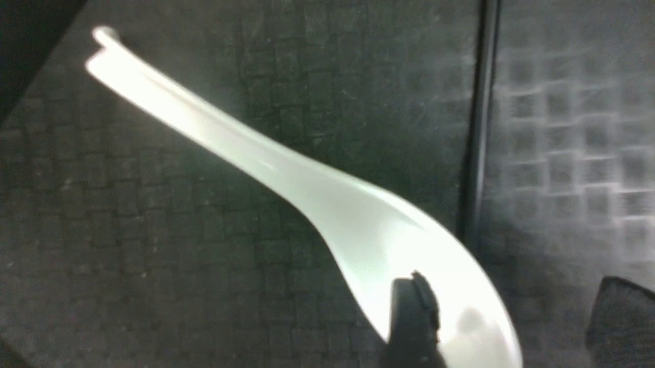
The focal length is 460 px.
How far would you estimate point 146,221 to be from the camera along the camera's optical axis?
0.173 meters

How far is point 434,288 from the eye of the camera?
0.153 m

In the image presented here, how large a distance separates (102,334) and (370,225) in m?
0.114

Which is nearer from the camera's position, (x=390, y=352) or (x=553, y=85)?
(x=390, y=352)

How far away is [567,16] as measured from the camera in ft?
0.469

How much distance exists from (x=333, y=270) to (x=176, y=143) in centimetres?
7.2

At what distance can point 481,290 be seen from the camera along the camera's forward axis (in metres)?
0.150

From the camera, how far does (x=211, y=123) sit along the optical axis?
16.3cm

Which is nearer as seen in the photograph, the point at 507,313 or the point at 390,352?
the point at 390,352

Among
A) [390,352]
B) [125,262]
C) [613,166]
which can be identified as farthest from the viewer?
[125,262]

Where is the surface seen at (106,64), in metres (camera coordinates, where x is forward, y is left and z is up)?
(0.168, 0.083, 0.046)

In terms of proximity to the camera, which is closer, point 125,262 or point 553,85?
point 553,85

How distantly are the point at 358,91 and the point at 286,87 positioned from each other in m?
0.025

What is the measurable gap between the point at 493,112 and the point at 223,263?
107mm

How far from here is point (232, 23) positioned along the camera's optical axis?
16.0 centimetres

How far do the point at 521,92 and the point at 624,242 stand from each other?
0.058 m

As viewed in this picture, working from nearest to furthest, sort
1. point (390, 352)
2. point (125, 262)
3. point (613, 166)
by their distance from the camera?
point (390, 352)
point (613, 166)
point (125, 262)

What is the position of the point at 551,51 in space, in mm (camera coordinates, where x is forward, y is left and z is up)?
(145, -66, 44)

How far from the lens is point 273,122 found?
16.1cm

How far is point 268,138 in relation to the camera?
162 millimetres

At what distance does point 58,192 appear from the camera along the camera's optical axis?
17.7 cm

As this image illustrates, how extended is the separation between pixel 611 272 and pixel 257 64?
0.135 m

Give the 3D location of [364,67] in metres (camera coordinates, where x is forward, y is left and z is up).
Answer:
(0.155, -0.009, 0.042)
